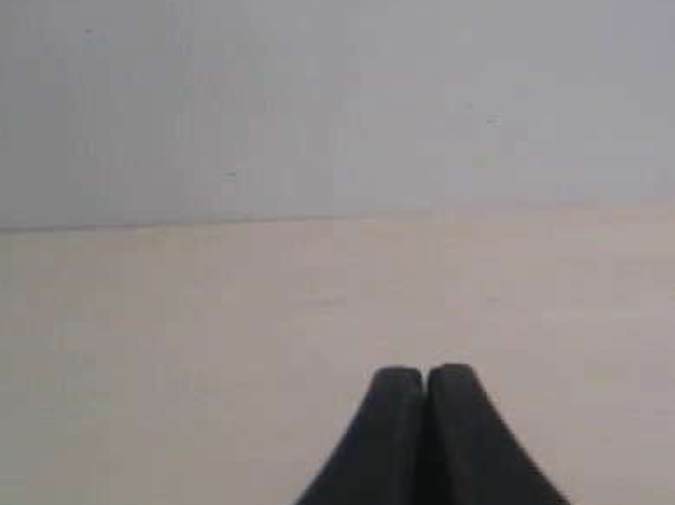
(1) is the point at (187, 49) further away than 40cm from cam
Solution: yes
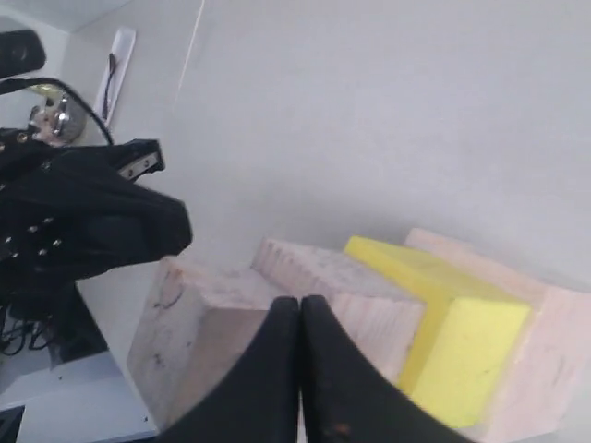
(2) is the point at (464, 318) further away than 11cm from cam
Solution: yes
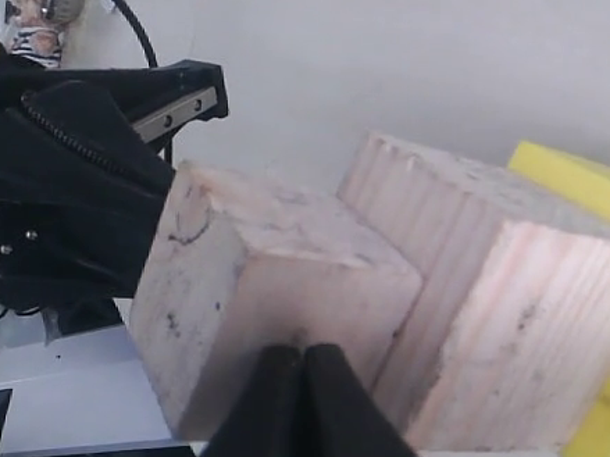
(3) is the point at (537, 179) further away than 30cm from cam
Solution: no
